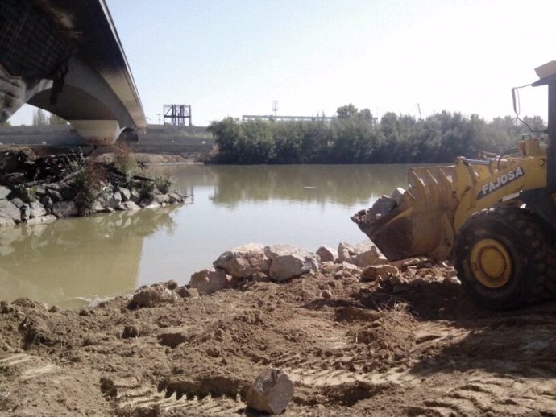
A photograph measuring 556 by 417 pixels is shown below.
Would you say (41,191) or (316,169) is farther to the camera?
(316,169)

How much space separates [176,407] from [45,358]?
1.72m

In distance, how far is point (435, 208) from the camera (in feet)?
23.4

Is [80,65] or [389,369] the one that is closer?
[389,369]

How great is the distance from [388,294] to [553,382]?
3.18m

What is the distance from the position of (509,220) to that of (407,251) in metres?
1.80

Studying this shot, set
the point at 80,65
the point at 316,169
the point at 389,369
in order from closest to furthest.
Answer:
1. the point at 389,369
2. the point at 80,65
3. the point at 316,169

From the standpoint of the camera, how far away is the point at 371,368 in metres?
4.44

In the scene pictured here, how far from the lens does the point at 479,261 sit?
588cm

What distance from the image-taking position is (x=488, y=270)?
19.0 feet

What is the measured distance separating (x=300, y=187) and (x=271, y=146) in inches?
1049

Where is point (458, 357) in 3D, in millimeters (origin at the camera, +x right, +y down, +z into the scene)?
(1383, 1142, 4398)

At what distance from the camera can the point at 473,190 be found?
679 cm

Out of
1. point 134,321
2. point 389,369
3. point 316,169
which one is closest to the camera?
point 389,369

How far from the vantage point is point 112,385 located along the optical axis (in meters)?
4.55

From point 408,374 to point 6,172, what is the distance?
18541 millimetres

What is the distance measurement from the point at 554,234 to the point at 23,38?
677 cm

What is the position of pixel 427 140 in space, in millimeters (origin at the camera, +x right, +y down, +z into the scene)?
(12416, -5656, 47562)

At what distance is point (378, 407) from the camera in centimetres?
376

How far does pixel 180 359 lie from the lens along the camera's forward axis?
495 centimetres

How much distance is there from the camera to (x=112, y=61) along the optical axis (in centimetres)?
1285

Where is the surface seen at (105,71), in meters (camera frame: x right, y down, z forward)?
(-4.22, -3.37, 14.04)

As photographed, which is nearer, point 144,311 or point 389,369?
point 389,369
